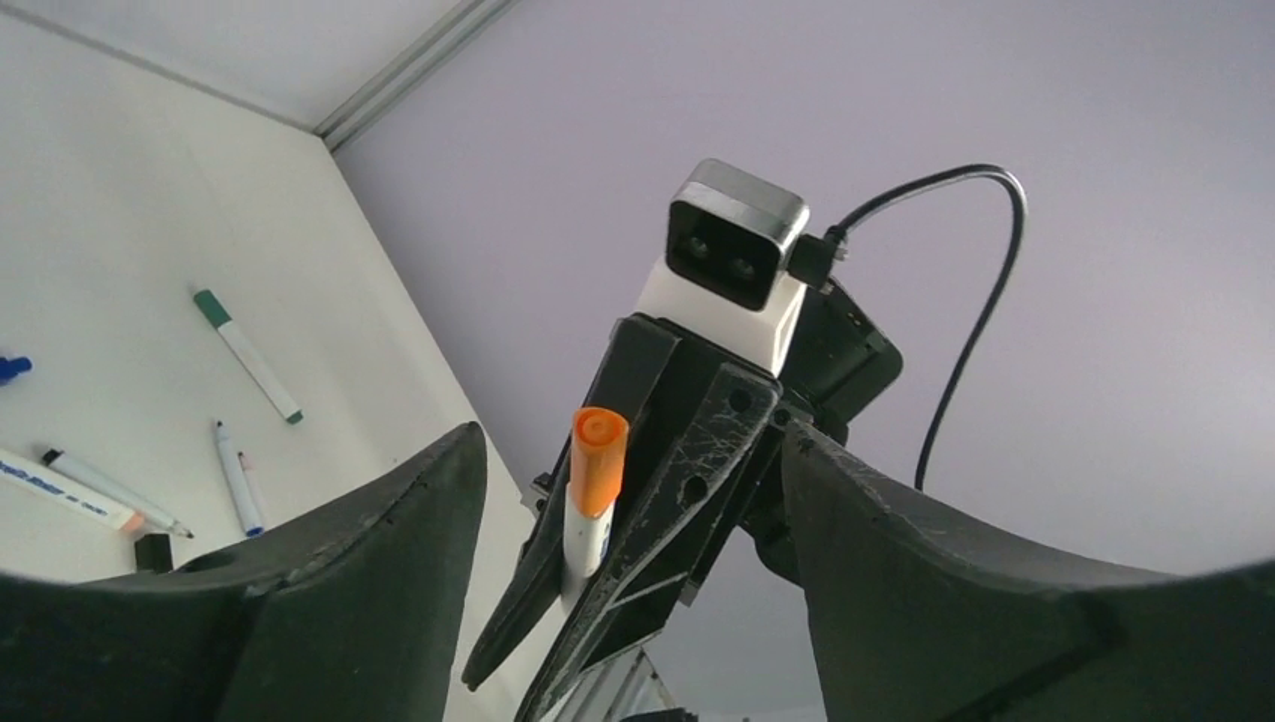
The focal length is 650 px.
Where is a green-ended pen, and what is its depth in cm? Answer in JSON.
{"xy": [214, 312], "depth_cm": 49.2}
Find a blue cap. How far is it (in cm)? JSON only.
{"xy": [15, 367], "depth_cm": 34.8}
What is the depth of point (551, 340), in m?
0.791
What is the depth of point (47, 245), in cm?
41.2
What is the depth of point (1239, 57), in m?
0.622
